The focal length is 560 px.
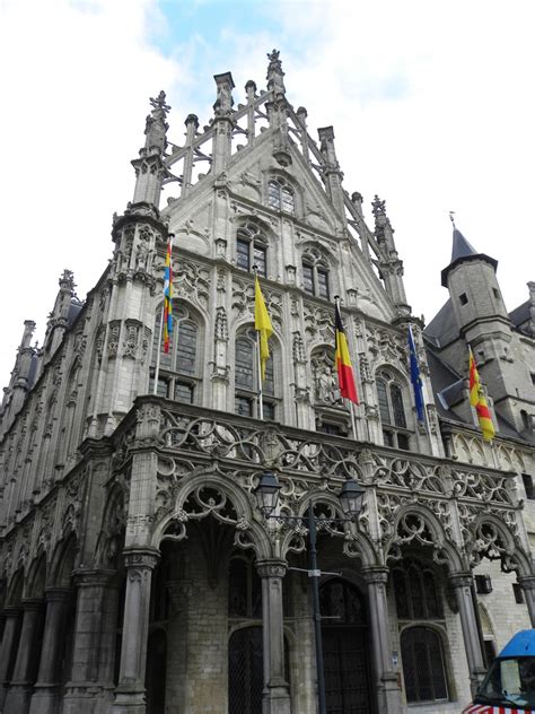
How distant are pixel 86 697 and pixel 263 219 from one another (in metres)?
17.1

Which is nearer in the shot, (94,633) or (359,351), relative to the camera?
(94,633)

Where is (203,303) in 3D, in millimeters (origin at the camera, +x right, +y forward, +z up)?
(-2139, 18922, 1798)

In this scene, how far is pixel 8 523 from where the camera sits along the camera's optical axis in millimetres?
24859

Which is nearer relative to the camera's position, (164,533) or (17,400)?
(164,533)

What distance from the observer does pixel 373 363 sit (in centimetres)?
2198

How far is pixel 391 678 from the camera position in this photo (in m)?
12.9

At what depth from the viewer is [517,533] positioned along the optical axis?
57.6 ft

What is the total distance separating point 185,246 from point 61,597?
11.6m

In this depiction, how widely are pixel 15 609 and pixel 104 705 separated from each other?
9.23 metres

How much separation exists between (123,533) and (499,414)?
2116 centimetres

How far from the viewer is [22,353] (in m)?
37.9

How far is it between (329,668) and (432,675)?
4.05 m

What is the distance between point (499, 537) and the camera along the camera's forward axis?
17500mm

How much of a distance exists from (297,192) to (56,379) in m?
13.2

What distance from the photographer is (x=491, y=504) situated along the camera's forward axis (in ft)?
57.6

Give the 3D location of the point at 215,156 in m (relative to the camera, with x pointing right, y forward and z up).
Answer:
(-2.15, 23.11, 8.21)

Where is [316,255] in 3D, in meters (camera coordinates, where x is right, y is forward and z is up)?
(2.08, 23.88, 4.28)

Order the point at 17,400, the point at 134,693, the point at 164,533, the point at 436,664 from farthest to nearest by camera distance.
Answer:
1. the point at 17,400
2. the point at 436,664
3. the point at 164,533
4. the point at 134,693

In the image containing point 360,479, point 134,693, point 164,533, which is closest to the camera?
point 134,693

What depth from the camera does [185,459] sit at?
1252cm

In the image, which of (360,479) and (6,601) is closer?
(360,479)

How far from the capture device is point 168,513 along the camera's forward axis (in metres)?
11.8
